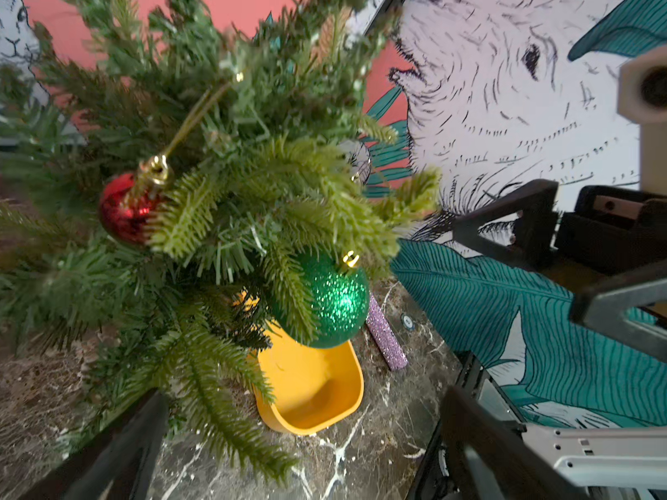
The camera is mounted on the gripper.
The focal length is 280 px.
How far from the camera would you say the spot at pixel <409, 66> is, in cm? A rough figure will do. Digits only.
70

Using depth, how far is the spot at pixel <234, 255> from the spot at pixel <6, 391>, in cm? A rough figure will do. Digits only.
32

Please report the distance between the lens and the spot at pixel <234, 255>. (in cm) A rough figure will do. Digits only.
14

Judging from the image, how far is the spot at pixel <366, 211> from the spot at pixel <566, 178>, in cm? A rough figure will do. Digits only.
67

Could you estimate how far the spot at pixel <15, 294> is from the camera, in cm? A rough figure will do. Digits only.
12

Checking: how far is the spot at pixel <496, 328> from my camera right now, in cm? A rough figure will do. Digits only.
73

